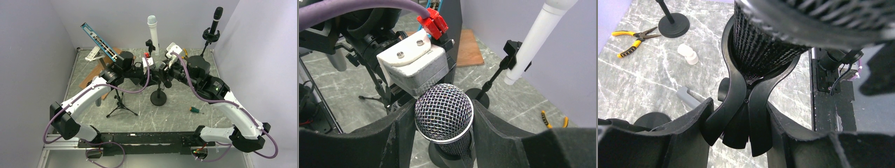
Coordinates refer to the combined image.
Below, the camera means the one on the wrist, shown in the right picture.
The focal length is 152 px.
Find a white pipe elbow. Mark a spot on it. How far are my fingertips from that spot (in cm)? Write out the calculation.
Where the fingertips would meet: at (739, 102), depth ≈ 14.9 cm
White pipe elbow: at (687, 54), depth ≈ 45.7 cm
Forward = object depth − fingertip depth = 45.7 − 14.9 = 30.8 cm
Right of the fingertips ≈ -17.2 cm
Down from the fingertips ≈ -11.0 cm
Distance = √(forward² + right² + down²) = √(30.8² + (-17.2)² + (-11.0)²) = 37.0 cm
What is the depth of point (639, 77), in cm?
47.2
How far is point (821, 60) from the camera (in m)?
0.486
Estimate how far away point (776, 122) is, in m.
0.092
